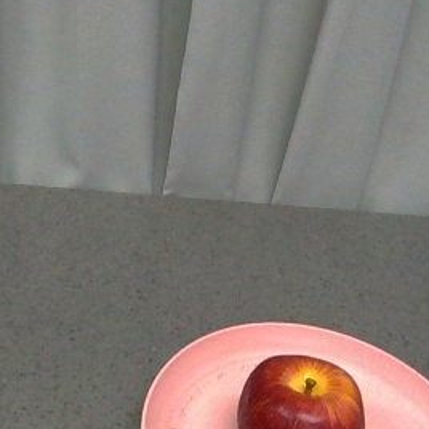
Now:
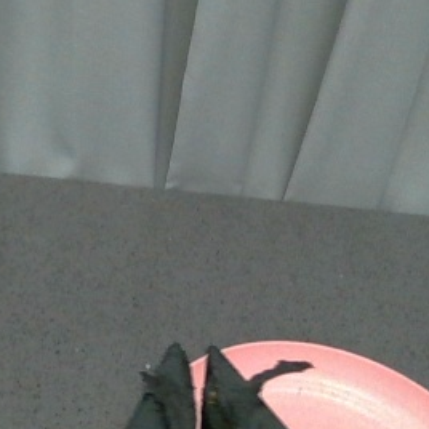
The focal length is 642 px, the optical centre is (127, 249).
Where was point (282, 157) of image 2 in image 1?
[269, 164]
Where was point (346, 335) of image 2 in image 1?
[330, 319]
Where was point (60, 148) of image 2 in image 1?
[65, 159]
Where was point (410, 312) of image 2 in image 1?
[387, 299]
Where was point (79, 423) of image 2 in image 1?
[94, 397]
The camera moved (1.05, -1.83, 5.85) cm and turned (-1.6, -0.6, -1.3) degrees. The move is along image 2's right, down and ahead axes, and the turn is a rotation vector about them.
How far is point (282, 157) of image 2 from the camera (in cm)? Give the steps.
Same point in image 1: (269, 164)
Lens distortion: small
With the camera's turn undone = (269, 164) rotated by (1.6, 0.6, 1.3) degrees = (279, 149)
Disparity in y = 149 - 157 = -8 px, too small to triangulate
Depth ≈ 67.4 cm
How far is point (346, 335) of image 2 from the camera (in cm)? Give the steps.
Same point in image 1: (330, 319)
Lens distortion: small
With the camera's turn undone = (330, 319) rotated by (1.6, 0.6, 1.3) degrees = (335, 306)
Disparity in y = 306 - 335 = -29 px
Pixels from centre = 306 - 249 = 57 px
Depth = (focal length · move down - pixels from centre · move ahead) / disparity = (642 · (-1.83) - 57 · 5.85) / (-29) = (-1174.86 - 333.45) / (-29) = -1508.31 / (-29) = 52.0 cm
